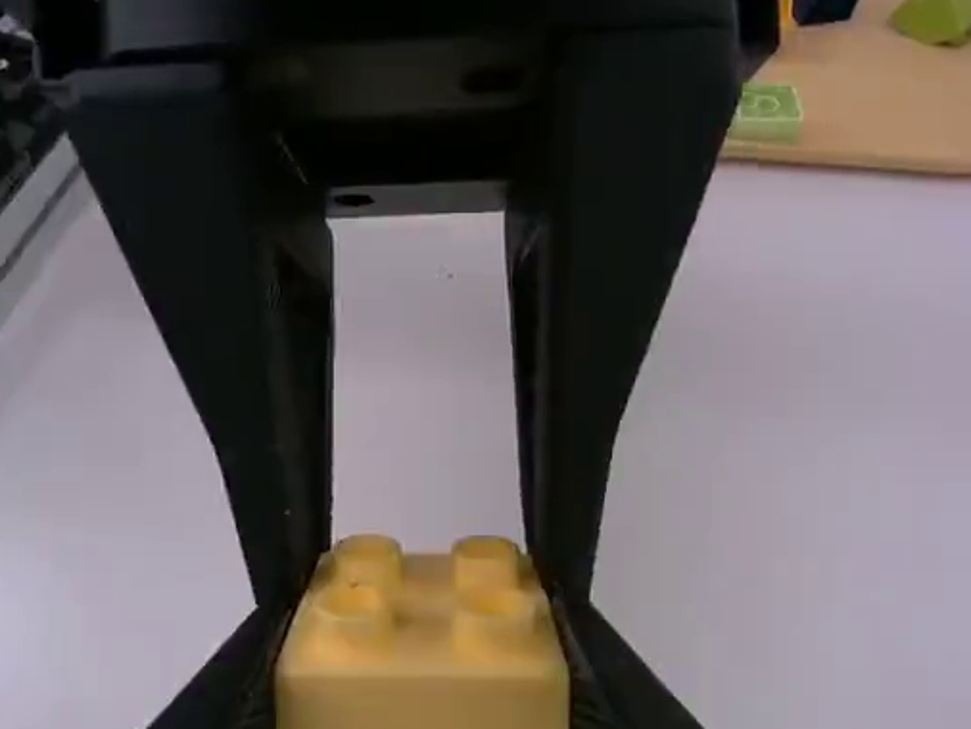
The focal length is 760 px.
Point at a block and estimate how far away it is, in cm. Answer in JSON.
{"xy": [423, 676], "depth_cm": 7.9}
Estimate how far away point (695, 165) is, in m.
0.083
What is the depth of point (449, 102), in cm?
9.5
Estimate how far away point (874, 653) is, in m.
0.253
